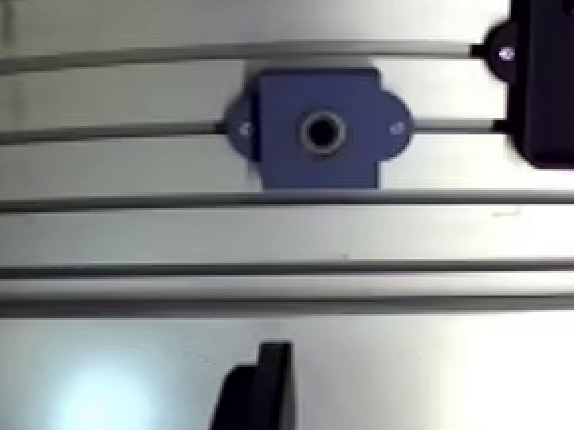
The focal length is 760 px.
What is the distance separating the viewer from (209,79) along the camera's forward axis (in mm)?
484

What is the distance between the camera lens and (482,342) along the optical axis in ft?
1.731

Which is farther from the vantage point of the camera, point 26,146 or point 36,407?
point 36,407

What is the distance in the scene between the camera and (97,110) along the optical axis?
492mm

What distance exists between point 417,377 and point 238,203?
18.2 centimetres

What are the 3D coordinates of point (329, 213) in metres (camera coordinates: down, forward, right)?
(-0.001, 0.509, 0.028)

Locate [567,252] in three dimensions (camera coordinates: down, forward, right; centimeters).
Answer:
(2.5, 51.1, 19.9)

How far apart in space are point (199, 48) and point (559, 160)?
0.813 ft

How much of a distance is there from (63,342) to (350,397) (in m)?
0.216

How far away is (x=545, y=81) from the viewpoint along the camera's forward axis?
0.471 meters

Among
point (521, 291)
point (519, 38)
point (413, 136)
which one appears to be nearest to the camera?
point (519, 38)

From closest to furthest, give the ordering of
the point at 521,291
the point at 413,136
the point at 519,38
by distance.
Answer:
the point at 519,38
the point at 413,136
the point at 521,291

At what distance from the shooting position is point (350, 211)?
508mm

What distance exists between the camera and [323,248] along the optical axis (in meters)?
0.517

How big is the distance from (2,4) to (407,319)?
13.96 inches

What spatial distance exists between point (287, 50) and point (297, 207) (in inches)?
4.15

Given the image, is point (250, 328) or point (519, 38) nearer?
point (519, 38)

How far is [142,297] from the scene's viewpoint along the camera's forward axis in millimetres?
534

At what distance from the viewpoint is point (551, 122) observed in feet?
1.573

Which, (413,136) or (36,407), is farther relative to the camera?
(36,407)

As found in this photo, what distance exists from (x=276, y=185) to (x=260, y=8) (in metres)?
0.113

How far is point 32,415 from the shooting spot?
0.554 meters

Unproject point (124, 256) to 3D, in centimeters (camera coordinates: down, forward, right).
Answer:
(2.8, 52.3, -11.4)
